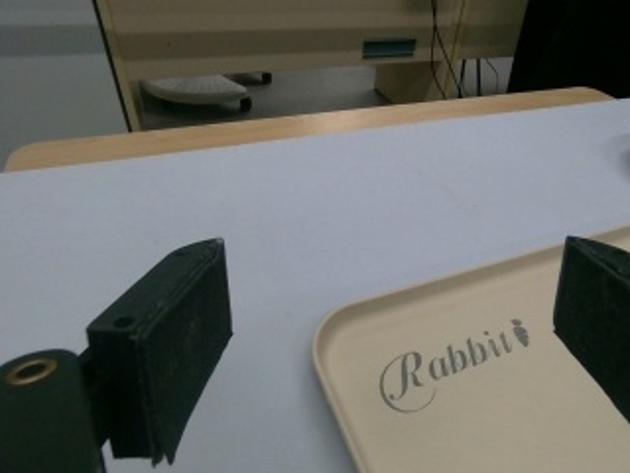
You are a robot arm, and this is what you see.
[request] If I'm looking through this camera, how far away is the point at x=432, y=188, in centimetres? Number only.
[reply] 37.1
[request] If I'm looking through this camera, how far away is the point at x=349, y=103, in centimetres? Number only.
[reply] 196.3
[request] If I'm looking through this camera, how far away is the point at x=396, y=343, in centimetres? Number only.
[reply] 24.0
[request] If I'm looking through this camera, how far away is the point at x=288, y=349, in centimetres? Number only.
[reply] 23.9
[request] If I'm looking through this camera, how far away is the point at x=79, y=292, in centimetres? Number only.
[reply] 27.2
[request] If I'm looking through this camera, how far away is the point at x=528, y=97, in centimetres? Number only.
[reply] 59.8
